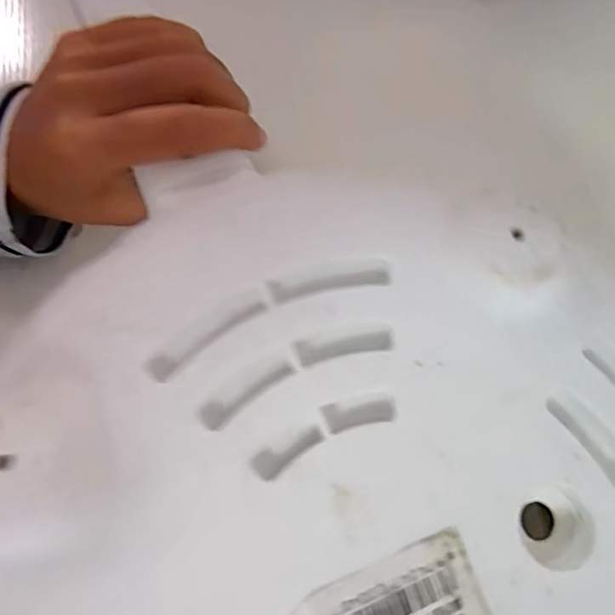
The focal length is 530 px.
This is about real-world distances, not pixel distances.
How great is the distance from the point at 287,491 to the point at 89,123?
13.9cm

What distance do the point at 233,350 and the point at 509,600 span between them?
0.067 metres

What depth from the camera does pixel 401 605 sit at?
98mm

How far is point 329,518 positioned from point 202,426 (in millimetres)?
29

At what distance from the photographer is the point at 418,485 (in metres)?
0.103

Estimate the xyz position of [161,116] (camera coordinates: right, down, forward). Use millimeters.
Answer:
(-49, -64, 172)

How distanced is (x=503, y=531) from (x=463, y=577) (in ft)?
0.037

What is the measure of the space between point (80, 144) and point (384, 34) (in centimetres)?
23.0

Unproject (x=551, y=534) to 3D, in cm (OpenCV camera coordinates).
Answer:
(4.9, 4.5, 11.0)

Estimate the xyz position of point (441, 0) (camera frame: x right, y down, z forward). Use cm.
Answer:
(8.4, -19.4, 31.2)

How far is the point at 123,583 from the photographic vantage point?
0.097 meters

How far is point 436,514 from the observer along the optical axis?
102 millimetres

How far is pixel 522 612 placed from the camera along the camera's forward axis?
0.099 metres

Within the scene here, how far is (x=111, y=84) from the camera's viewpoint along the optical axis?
17.9 cm

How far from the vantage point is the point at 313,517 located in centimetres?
10.2

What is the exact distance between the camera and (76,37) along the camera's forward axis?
0.632 feet

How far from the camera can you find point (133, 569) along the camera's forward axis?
0.317 feet
